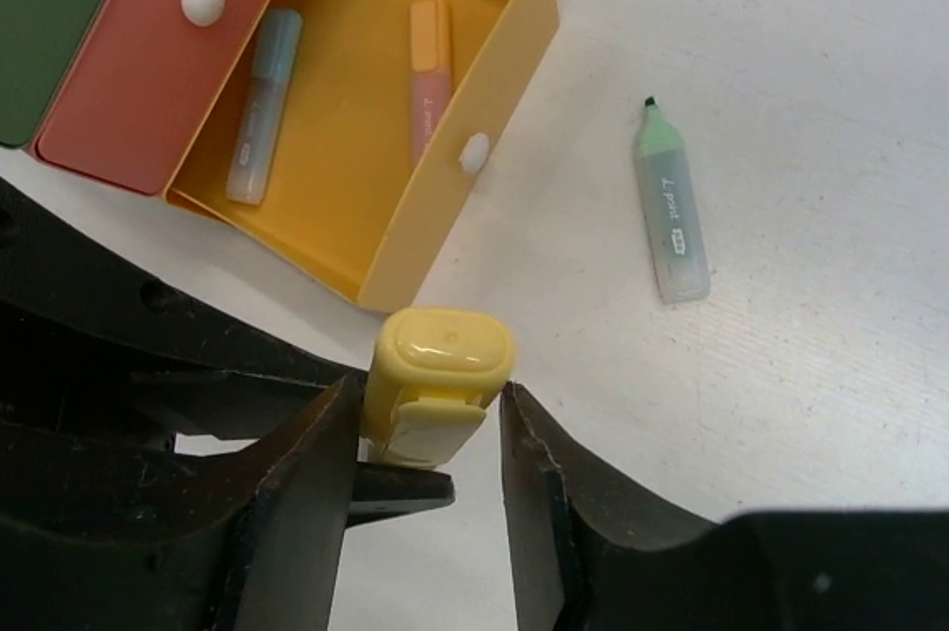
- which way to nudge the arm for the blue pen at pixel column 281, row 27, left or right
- Left.
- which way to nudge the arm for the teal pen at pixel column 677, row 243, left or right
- Right.
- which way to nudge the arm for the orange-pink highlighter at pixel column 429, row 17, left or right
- Left.
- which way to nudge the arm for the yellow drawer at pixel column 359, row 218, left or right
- Left.
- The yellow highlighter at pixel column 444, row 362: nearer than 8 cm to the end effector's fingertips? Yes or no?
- Yes
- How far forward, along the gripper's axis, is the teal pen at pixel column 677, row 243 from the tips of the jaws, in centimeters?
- Approximately 14.7 cm.
